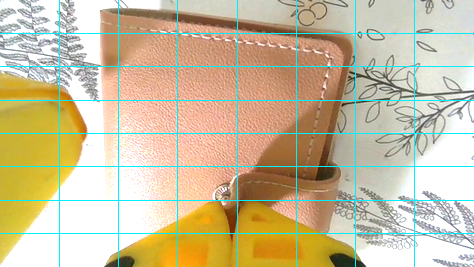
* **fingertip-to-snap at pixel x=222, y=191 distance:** 0.4 inches.
